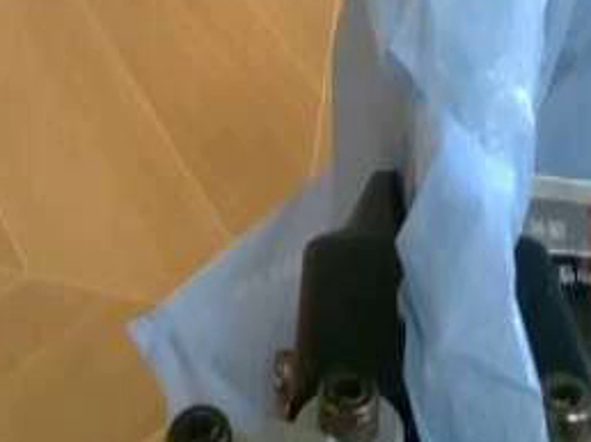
[request] What's the camera's distance to the spot at pixel column 168, row 115?
[reply] ~0.664 m
[request] Are the camera and the spot at pixel column 106, row 111 separated by more than 2 m? (Y/N)
[reply] N
[request] Which lies at a shorter distance from the camera: the spot at pixel column 150, row 186 or the spot at pixel column 145, row 404?
[reply] The spot at pixel column 145, row 404
